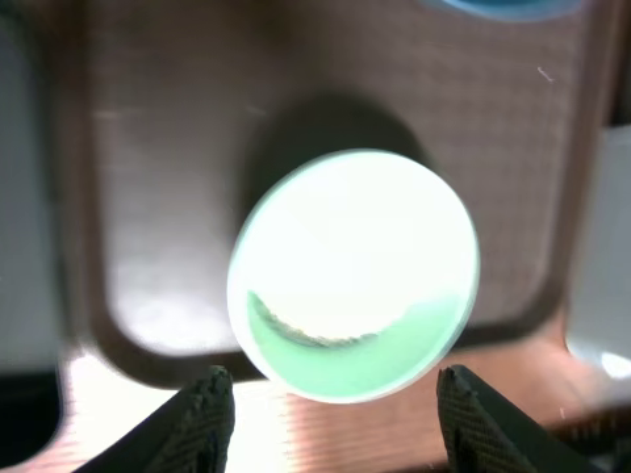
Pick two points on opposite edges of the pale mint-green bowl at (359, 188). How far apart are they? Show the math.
Real size: about 11.8 cm
Edge pixels: (260, 369), (445, 184)
Apparent size = sqrt((445 - 260)^2 + (369 - 184)^2) = 262 px
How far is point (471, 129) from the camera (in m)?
0.25
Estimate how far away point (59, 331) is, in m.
0.20
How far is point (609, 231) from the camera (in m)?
0.28
